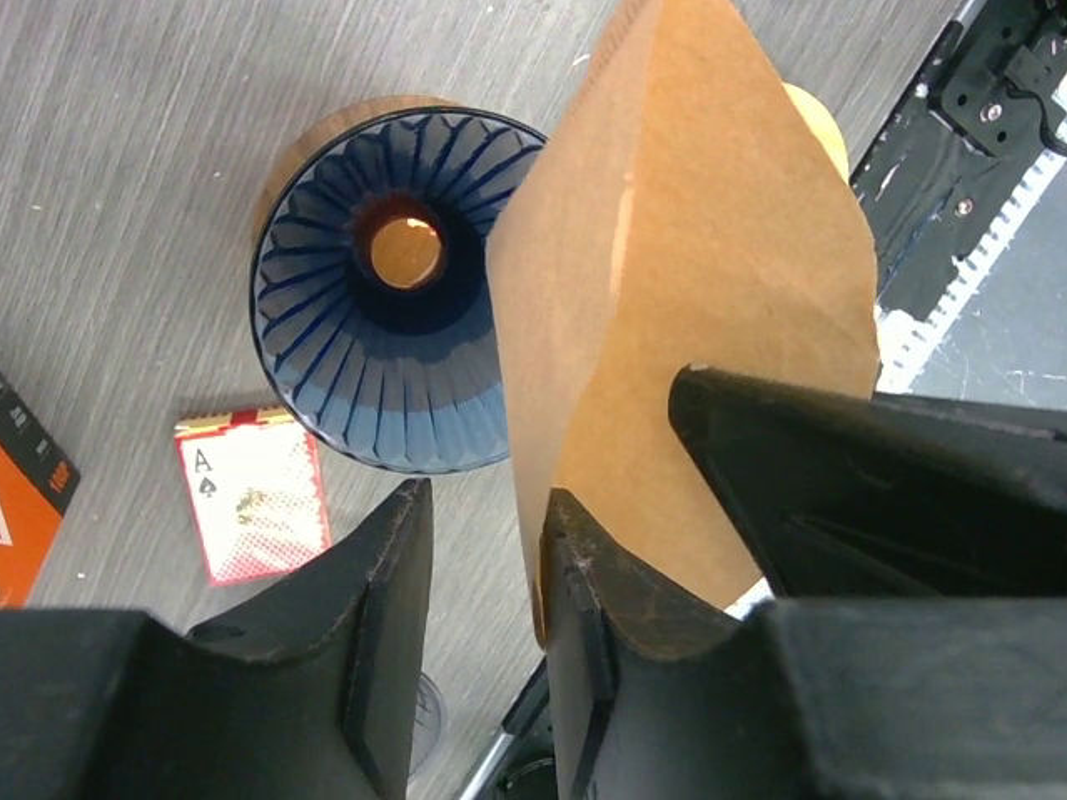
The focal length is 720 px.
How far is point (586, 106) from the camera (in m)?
0.144
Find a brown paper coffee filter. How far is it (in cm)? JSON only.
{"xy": [683, 241], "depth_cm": 13.6}
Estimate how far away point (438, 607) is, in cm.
45.4
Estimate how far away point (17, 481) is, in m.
0.306
